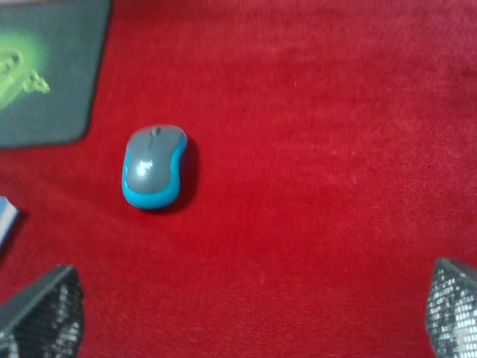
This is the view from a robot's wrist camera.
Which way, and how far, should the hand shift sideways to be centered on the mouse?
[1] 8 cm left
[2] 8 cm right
1

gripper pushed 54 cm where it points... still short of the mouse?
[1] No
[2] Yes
1

